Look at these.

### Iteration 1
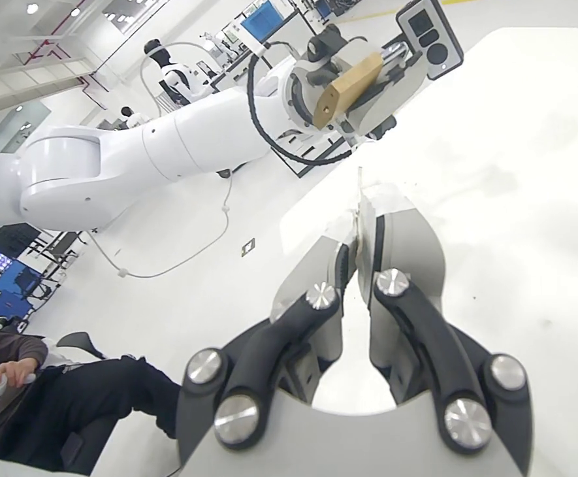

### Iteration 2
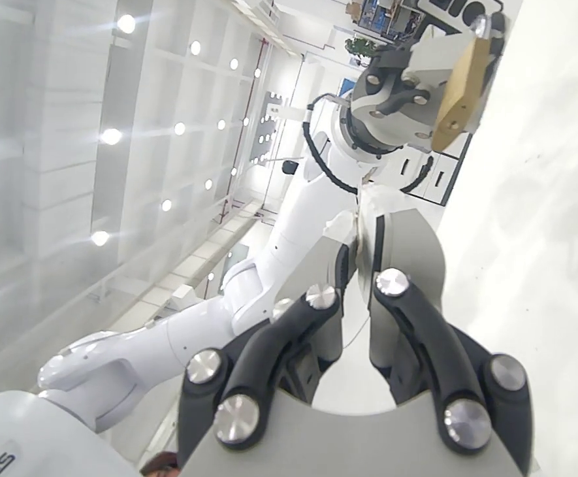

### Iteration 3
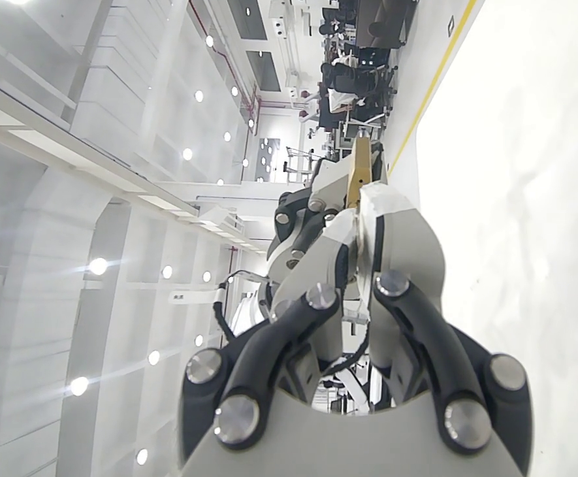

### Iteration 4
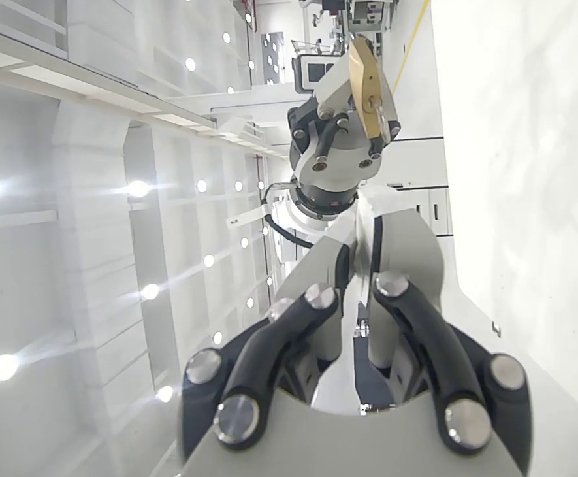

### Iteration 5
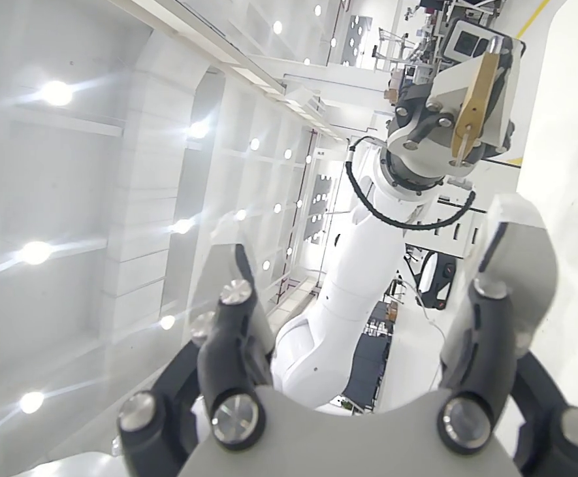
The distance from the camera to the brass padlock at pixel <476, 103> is 19cm.
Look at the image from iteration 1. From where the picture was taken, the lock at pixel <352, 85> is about 14cm away.
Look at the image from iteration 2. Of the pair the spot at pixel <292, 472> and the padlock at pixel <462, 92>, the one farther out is the padlock at pixel <462, 92>.
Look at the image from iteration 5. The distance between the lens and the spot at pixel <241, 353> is 9cm.
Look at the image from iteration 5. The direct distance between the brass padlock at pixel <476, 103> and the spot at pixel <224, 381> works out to 22cm.
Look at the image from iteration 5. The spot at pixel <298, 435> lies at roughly 7cm from the camera.
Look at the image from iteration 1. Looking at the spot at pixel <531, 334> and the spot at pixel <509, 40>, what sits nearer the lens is the spot at pixel <531, 334>.
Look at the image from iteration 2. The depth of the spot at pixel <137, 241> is 504cm.
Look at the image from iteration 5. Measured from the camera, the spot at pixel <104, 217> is 401cm away.
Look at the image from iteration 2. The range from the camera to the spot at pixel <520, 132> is 37cm.
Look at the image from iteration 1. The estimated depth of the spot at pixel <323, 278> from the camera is 10cm.
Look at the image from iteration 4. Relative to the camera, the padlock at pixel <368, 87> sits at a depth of 16cm.
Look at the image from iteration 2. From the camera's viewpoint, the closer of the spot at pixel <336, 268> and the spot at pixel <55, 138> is the spot at pixel <336, 268>.
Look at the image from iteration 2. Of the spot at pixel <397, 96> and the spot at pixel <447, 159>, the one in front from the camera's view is the spot at pixel <397, 96>.
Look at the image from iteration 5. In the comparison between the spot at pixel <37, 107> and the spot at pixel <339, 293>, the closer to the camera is the spot at pixel <339, 293>.
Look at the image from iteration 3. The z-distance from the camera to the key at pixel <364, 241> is 11cm.
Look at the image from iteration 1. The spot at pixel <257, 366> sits 7cm from the camera.
